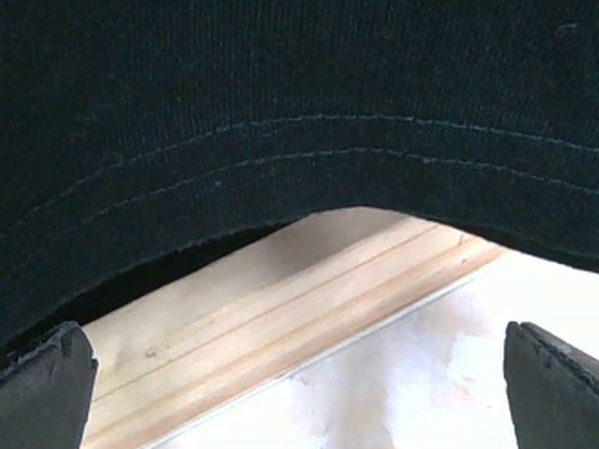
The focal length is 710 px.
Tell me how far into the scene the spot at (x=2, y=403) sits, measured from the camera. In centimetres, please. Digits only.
10.4

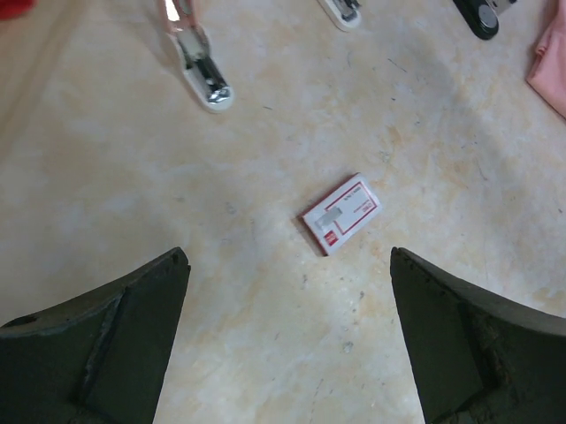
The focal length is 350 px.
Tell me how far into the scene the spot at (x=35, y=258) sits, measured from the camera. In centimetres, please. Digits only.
21.3

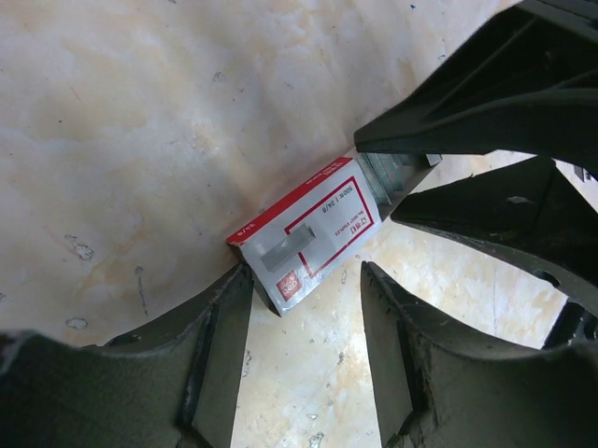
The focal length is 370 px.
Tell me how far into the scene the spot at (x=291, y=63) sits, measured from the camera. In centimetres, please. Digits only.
15.7

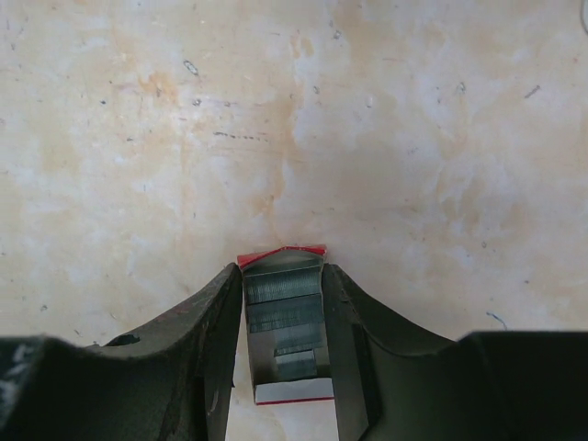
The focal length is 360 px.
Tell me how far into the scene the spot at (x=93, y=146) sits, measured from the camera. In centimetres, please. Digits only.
14.1

